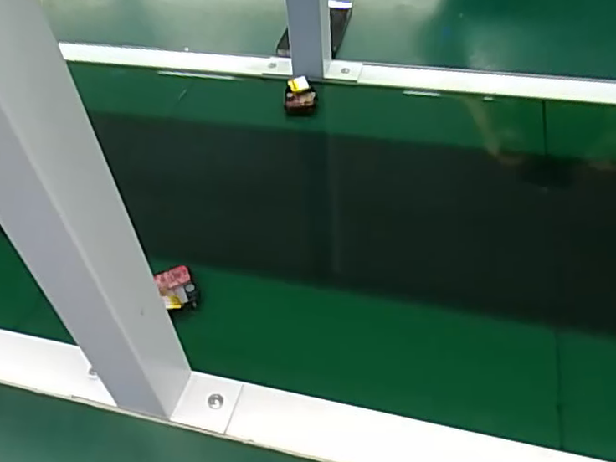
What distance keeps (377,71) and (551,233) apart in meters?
0.79

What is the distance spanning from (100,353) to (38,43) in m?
0.19

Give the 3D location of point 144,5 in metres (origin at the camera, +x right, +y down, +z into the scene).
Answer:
(-0.253, -0.348, 0.867)

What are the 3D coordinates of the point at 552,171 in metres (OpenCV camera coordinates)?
(0.503, -0.121, 1.164)

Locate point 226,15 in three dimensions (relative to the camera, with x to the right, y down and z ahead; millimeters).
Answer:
(-121, -319, 834)

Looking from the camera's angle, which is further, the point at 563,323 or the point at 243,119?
the point at 563,323

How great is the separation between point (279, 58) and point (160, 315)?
1.479ft

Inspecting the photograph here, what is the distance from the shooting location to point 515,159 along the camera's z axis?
1.16 m

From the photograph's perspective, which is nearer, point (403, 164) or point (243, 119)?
point (243, 119)

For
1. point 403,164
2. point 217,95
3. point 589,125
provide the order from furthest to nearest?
point 589,125, point 403,164, point 217,95

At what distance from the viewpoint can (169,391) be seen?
0.38 meters

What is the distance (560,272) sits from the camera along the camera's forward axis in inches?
51.06

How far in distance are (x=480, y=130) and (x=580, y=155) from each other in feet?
0.71

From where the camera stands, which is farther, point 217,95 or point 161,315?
point 217,95

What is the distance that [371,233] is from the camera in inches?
39.67

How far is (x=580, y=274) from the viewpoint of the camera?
4.225 feet

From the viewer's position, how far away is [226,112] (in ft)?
2.27

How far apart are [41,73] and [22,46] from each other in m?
0.01

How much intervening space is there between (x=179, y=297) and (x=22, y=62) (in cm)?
27.4

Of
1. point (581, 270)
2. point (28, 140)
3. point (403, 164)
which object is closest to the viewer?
point (28, 140)

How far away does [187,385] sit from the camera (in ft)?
1.30

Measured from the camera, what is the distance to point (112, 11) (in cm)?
86.7

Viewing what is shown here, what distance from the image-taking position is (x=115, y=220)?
28.1 centimetres
